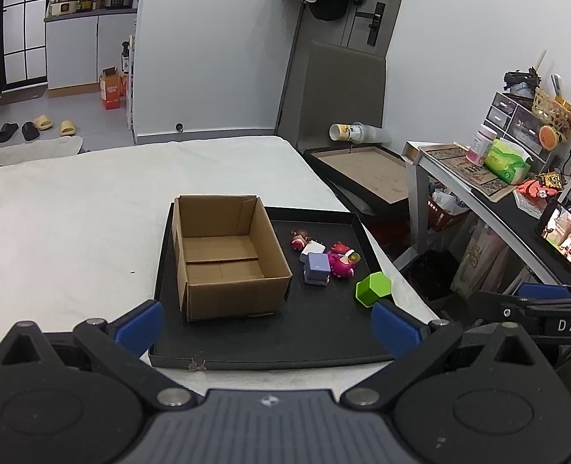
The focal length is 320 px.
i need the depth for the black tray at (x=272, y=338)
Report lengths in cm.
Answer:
48.8 cm
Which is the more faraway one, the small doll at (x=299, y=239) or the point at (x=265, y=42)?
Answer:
the point at (x=265, y=42)
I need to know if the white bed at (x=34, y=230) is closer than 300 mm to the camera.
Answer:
nope
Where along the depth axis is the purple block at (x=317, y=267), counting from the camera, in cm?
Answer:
56.8 cm
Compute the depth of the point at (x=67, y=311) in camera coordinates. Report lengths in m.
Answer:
0.422 m
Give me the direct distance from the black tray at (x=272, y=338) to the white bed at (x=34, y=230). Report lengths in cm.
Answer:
53.2 cm
